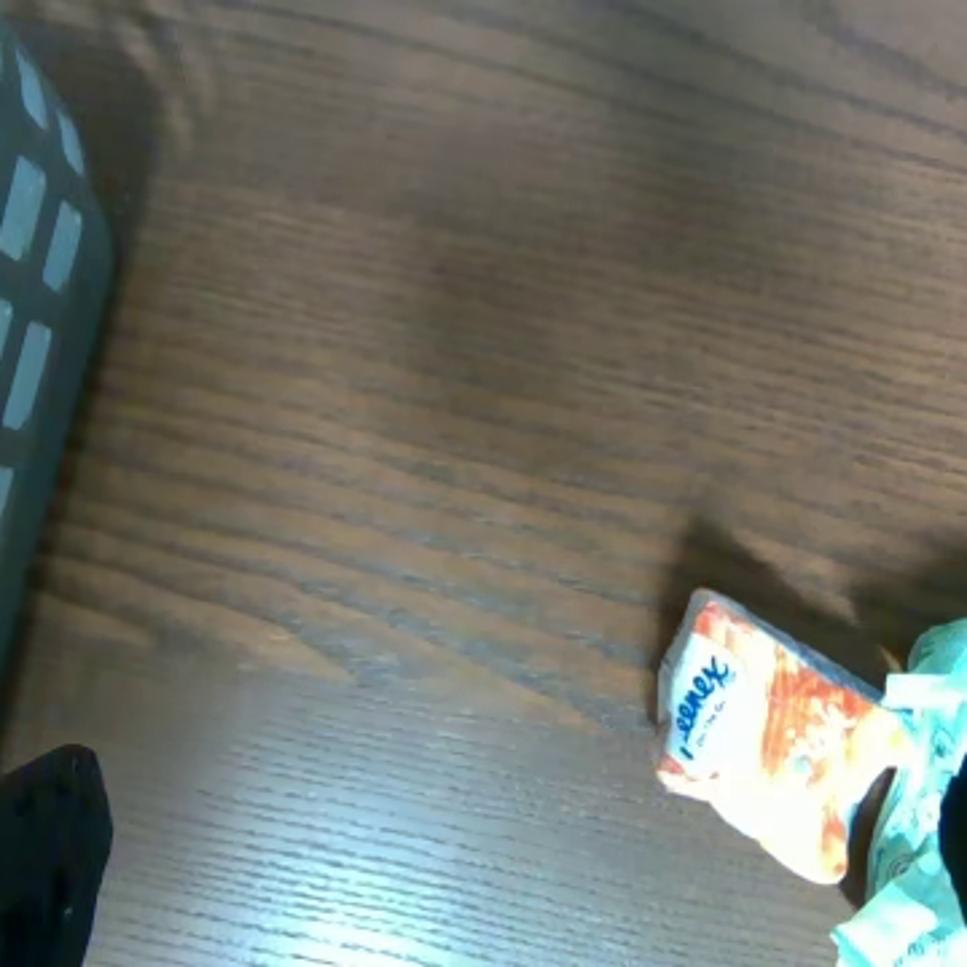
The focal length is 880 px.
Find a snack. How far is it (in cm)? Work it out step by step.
Position in the image: (780, 734)
Opposite edges: (661, 674), (863, 797)
Span in the image = sqrt((863 - 661)^2 + (797 - 674)^2) = 237 px
Real span ≈ 5.8 cm
Distance = focal length * real span / span in the image = 880 * 5.8 / 237 = 21.5 cm
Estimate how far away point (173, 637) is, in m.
0.256
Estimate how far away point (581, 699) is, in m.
0.256
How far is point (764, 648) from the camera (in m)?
0.223
